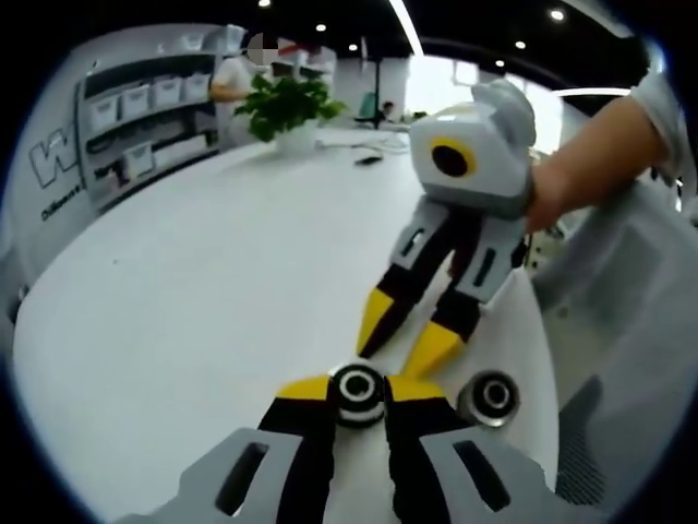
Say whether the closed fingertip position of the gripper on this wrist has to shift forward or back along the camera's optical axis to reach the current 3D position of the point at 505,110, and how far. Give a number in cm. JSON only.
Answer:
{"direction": "back", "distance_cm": 2.9}

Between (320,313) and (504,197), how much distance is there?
0.158m

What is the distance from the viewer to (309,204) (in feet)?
1.172

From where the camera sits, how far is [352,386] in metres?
0.119

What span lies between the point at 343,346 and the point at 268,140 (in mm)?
716

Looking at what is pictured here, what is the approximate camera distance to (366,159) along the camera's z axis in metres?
0.597

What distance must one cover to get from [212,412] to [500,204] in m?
0.227

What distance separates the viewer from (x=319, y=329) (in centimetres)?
17.3

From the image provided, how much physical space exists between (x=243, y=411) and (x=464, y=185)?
19.8 centimetres

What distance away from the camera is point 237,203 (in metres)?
0.375

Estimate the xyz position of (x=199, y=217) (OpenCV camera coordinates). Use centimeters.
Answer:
(-27.8, -8.9, 33.6)

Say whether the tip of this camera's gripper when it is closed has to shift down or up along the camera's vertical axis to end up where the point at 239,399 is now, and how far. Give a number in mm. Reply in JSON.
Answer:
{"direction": "down", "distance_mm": 28}

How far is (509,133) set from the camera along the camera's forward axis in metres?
0.094

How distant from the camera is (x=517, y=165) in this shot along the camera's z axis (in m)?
0.099

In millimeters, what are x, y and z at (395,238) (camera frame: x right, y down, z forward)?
(48, -36, 280)

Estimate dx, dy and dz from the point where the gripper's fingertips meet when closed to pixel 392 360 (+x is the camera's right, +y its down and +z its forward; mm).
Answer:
(22, 6, 36)

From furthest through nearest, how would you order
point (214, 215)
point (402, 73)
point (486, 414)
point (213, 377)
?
point (402, 73), point (214, 215), point (213, 377), point (486, 414)

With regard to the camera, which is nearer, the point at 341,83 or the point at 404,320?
the point at 404,320

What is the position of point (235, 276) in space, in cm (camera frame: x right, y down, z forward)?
(-12.6, 0.9, 21.7)

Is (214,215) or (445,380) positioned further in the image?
(214,215)

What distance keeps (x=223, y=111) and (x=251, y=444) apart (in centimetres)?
239.3

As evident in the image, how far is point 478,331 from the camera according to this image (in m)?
0.171

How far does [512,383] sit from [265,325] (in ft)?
0.609

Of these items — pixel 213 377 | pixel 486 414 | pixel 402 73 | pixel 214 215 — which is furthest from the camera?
pixel 402 73

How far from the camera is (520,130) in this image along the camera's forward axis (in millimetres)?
91

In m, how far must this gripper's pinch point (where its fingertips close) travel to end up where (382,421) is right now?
0.036

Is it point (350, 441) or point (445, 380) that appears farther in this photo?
point (445, 380)
